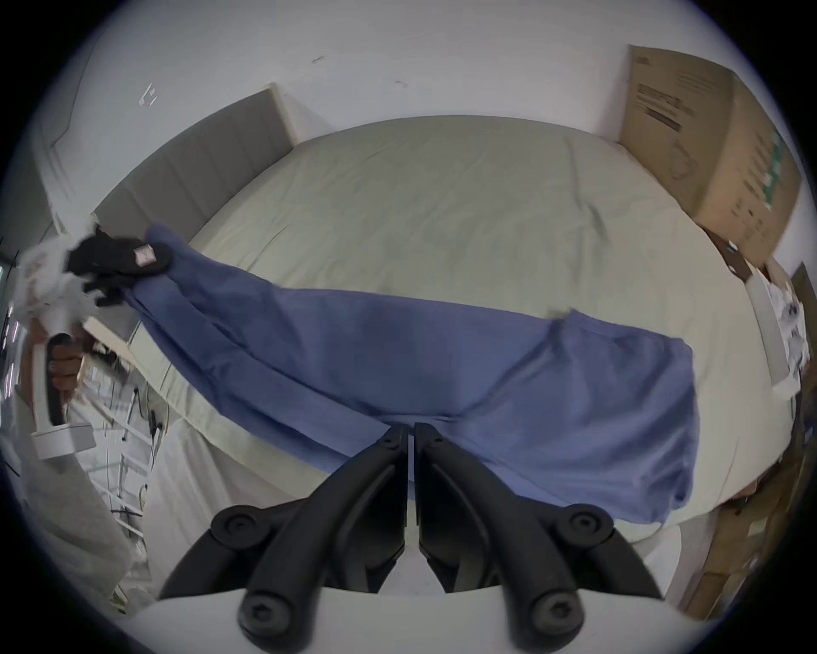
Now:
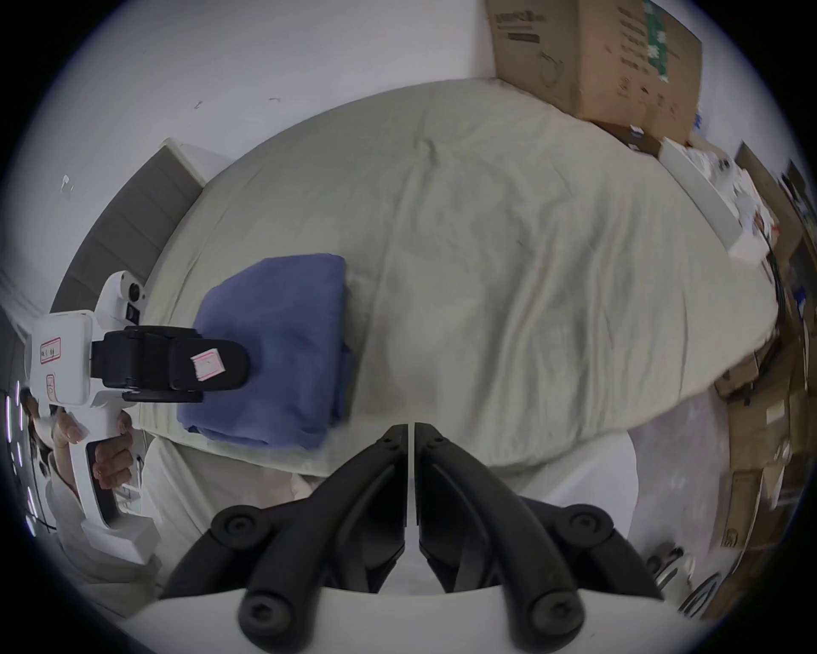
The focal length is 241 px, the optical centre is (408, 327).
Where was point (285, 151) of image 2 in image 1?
[410, 144]
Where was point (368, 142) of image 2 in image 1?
[522, 176]
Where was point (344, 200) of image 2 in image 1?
[512, 240]
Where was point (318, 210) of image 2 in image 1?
[481, 239]
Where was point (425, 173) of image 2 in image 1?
[595, 247]
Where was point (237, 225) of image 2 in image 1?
[354, 207]
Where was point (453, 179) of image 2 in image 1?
[621, 268]
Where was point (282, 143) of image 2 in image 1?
[402, 133]
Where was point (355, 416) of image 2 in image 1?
hidden
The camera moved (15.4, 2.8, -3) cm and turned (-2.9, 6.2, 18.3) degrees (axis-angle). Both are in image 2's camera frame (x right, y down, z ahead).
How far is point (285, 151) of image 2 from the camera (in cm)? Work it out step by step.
Same point in image 1: (410, 144)
Lens distortion: too large to triangulate
Depth ≈ 53.4 cm
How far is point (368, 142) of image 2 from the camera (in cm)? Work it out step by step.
Same point in image 1: (522, 176)
Lens distortion: too large to triangulate
Depth ≈ 39.7 cm
